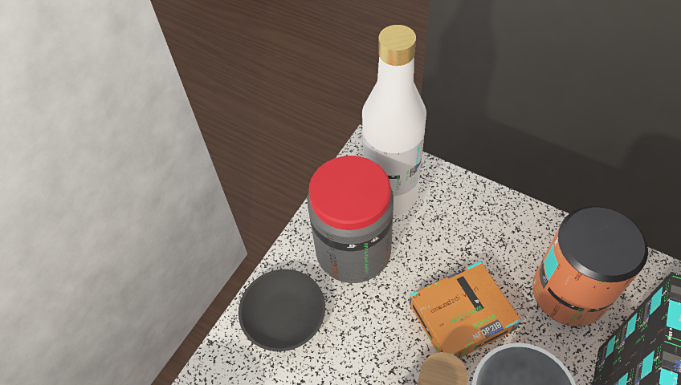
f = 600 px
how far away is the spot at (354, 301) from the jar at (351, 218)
My estimate is 12.6 cm.
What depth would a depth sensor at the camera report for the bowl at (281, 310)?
Around 60.6 cm.
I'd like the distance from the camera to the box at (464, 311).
57.2 cm or so.
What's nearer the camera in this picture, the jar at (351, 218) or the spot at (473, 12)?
The jar at (351, 218), I think.
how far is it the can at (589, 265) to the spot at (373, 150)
It's about 21.6 cm.
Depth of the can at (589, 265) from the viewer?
It's roughly 50.1 cm from the lens.
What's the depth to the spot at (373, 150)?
57.8 cm or so.
